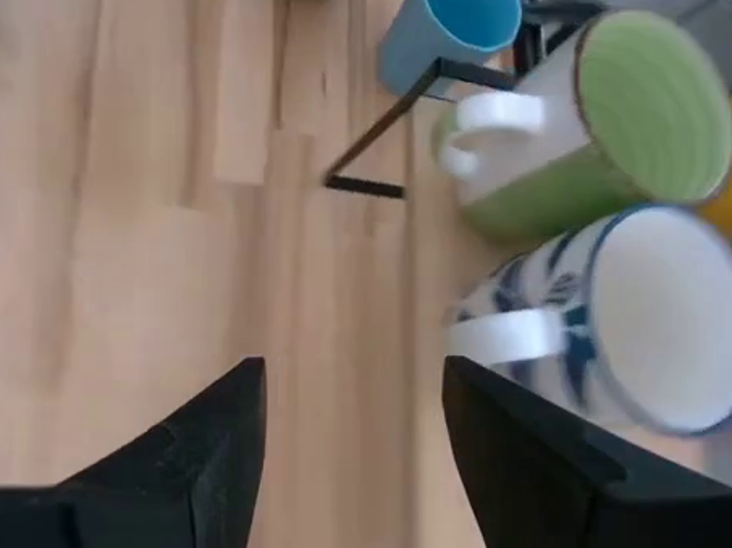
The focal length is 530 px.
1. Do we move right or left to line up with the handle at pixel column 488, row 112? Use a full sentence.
Measured against the claw, the handle at pixel column 488, row 112 lies right.
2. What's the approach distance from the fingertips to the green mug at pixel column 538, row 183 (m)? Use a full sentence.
The green mug at pixel column 538, row 183 lies ahead of the gripper tips, along the gripper axis, by 0.131 m.
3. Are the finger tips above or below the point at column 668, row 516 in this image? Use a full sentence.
In the image, the finger tips are above the point at column 668, row 516.
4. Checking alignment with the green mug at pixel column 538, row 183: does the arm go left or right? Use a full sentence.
The side of the gripper that the green mug at pixel column 538, row 183 is on is the right.
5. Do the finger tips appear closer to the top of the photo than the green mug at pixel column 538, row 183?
No.
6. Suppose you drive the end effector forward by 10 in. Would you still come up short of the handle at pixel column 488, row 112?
no
